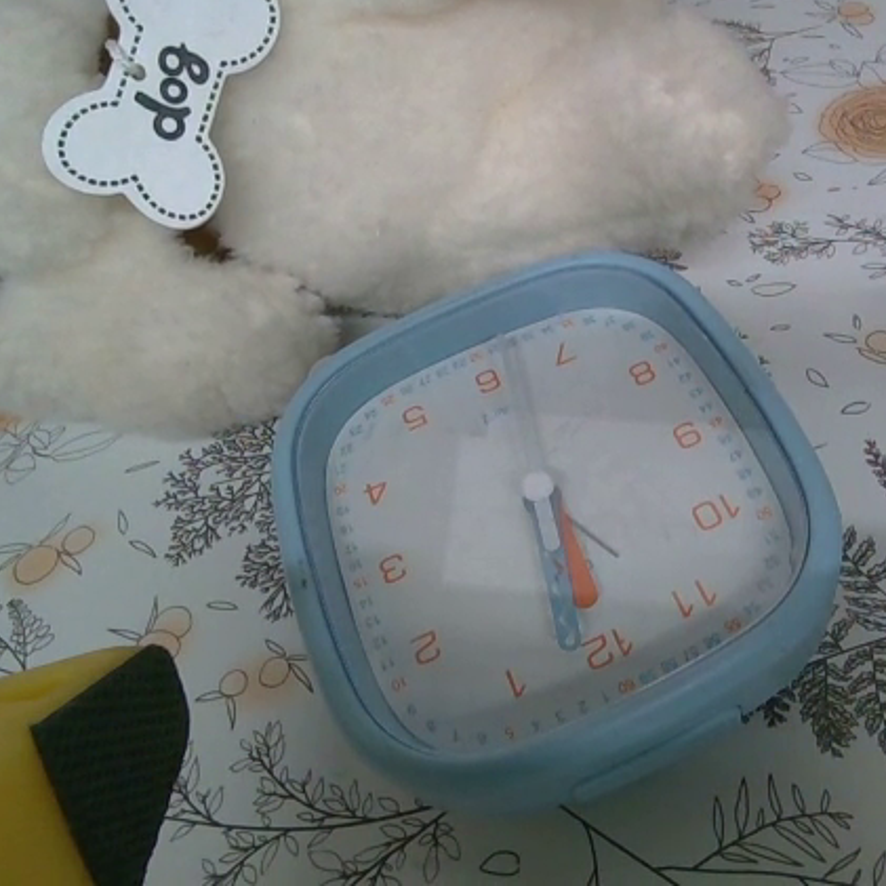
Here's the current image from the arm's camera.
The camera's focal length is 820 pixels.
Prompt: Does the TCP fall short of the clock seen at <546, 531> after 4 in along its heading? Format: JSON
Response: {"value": false}

